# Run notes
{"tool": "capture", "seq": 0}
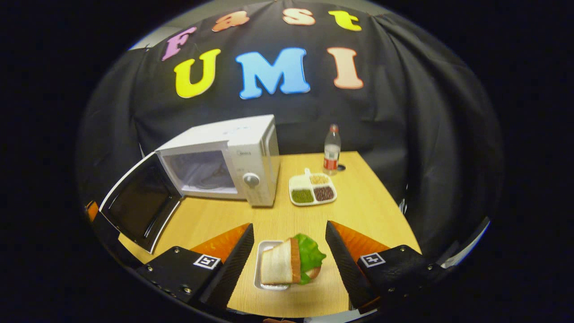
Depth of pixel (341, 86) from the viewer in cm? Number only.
57.2
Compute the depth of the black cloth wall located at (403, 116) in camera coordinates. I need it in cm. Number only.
58.1
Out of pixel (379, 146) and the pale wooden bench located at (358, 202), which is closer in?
pale wooden bench located at (358, 202)
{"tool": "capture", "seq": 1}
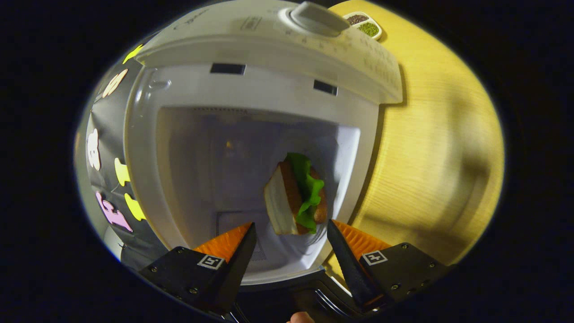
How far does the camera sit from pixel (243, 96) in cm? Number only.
7.9
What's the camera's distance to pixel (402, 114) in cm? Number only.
11.8
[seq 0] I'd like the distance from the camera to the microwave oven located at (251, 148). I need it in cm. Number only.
32.1
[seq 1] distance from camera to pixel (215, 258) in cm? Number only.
6.4
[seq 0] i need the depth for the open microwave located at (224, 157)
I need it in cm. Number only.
34.9
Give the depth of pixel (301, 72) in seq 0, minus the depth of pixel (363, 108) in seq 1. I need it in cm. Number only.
42.7
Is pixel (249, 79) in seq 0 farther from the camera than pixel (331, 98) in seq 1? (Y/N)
Y.
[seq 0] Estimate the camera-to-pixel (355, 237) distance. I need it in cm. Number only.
10.2
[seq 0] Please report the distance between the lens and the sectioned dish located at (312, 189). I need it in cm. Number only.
48.0
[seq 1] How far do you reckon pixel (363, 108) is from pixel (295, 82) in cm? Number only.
7.8
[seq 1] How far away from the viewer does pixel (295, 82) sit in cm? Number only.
8.6
